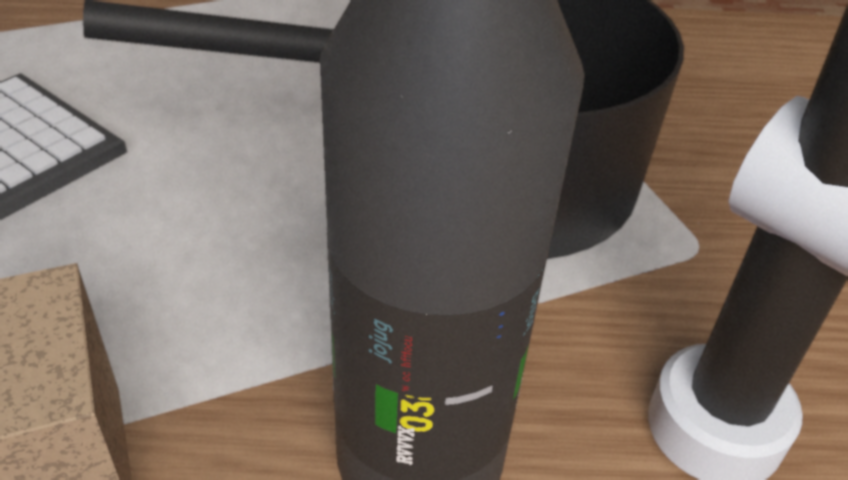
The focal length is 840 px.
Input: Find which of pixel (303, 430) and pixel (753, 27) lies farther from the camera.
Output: Pixel (753, 27) is more distant.
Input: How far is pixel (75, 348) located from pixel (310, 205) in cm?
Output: roughly 24.3cm
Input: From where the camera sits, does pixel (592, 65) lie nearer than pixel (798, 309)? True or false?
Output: False
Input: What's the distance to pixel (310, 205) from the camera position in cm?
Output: Around 57.5cm.
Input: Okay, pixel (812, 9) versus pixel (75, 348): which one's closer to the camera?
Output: Pixel (75, 348), by the look of it.
